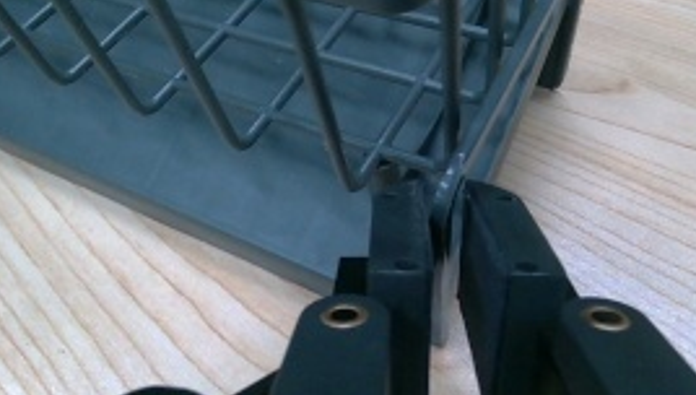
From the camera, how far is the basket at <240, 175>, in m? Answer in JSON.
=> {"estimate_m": 0.153}
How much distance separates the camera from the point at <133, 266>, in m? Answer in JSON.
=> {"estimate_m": 0.163}
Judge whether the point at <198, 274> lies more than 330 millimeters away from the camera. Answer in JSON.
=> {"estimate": false}
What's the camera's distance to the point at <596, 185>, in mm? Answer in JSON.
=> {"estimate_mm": 152}
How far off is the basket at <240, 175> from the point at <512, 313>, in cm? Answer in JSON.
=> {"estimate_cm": 9.7}
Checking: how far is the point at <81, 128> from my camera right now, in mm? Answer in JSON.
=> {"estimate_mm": 177}
